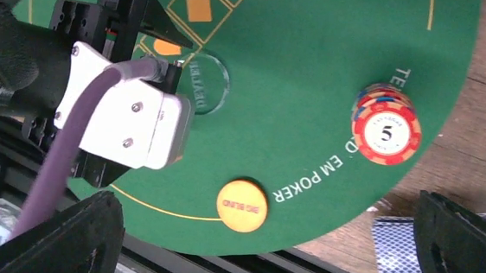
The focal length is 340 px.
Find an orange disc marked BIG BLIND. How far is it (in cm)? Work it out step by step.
Position in the image: (242, 206)
Edges: (223, 187), (261, 224)
Size in the image = sqrt((261 - 223)^2 + (224 - 187)^2) = 53 px
Physical size ≈ 4.8 cm
Depth = focal length * physical size / size in the image = 340 * 4.8 / 53 = 30.8 cm
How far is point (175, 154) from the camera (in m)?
0.19
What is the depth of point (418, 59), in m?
0.28
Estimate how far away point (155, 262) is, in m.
0.35
